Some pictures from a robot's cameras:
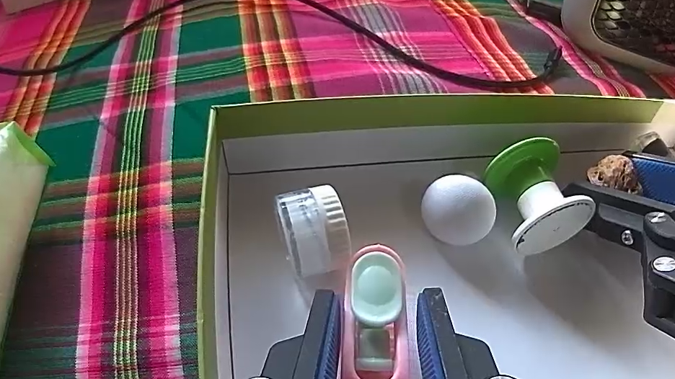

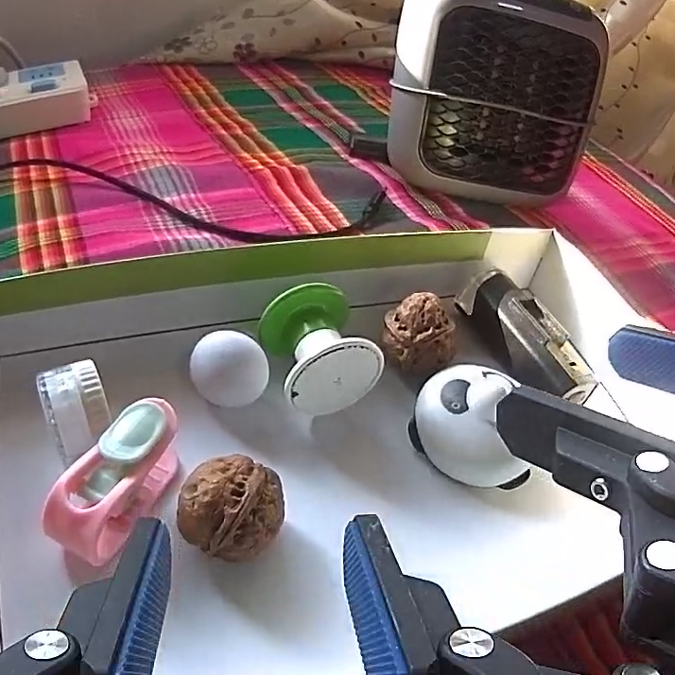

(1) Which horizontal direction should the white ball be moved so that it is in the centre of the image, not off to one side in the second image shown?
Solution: right
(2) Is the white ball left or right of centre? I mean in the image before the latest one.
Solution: right
